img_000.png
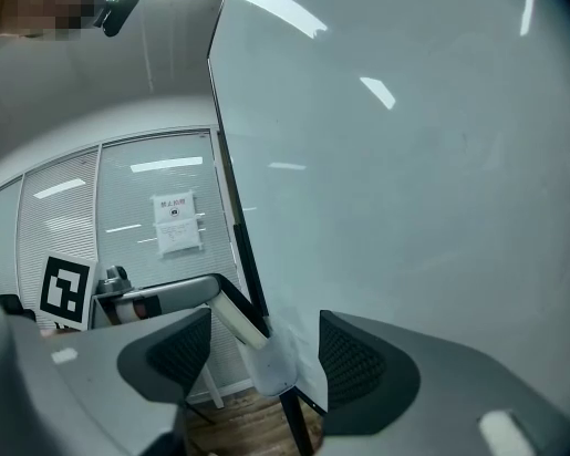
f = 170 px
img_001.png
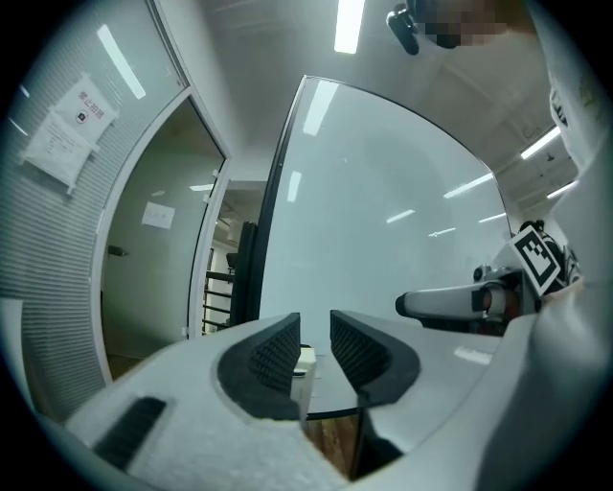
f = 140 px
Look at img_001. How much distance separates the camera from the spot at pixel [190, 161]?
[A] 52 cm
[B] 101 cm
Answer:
B
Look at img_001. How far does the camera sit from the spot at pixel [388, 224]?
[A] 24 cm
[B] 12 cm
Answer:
A
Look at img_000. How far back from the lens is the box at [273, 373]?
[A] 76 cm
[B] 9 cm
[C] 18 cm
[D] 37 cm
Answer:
C
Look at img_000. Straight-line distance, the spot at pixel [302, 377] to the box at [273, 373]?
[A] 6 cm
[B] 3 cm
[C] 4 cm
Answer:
A
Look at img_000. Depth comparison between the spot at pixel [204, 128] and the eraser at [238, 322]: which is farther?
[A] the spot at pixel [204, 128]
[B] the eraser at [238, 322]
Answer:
A
